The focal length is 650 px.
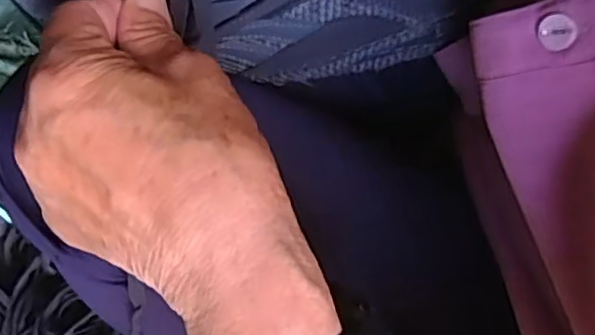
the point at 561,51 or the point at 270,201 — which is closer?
the point at 270,201

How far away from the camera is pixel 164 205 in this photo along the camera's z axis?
0.631 ft

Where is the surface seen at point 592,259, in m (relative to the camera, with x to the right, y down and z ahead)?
(0.096, 0.031, 0.236)

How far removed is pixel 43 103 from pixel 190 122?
4.7 centimetres

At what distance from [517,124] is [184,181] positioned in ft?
0.459

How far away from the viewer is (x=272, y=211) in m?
0.195

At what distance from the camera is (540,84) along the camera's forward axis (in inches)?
10.17

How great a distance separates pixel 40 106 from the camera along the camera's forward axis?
0.197 meters

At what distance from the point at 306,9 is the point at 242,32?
0.030 metres

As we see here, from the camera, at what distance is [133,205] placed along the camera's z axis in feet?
0.642

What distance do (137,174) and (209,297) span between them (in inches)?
1.68

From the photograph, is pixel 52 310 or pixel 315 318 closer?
pixel 315 318

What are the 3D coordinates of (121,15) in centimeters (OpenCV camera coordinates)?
(-6.8, -5.9, 24.6)

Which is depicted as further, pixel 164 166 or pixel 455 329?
pixel 455 329

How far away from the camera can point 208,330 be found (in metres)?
0.194

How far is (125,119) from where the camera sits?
0.194 m

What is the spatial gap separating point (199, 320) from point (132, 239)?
33 mm

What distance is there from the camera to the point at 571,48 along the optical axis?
247 mm

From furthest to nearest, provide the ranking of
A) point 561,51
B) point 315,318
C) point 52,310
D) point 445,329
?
point 52,310 > point 445,329 > point 561,51 > point 315,318

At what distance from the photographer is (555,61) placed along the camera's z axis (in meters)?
0.253

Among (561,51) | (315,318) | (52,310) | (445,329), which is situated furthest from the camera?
(52,310)

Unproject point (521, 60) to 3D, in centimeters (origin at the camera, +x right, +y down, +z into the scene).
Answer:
(8.1, -3.9, 26.0)
